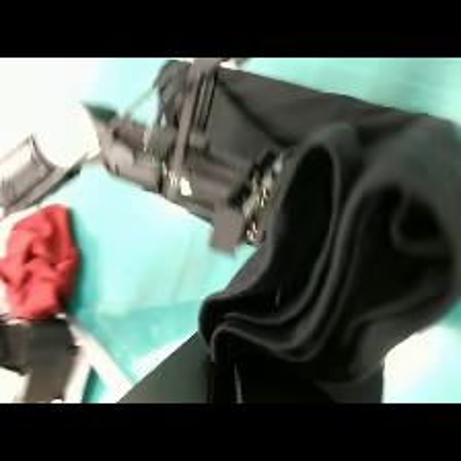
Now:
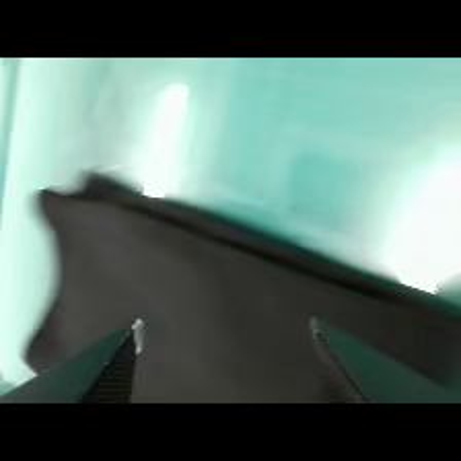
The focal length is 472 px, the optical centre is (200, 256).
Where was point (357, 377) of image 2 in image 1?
on the gripper
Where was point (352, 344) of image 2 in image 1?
on the gripper
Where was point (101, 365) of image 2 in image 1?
on the gripper
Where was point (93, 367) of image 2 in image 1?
on the gripper
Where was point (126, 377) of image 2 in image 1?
on the gripper
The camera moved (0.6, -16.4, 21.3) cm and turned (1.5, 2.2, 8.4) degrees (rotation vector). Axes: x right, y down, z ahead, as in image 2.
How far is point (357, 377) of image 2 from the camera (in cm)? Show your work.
In image 1: it moves with the camera, so can't triangulate
Estimated depth ~ 12.1 cm
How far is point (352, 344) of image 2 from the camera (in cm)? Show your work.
In image 1: it moves with the camera, so can't triangulate
Estimated depth ~ 13.8 cm
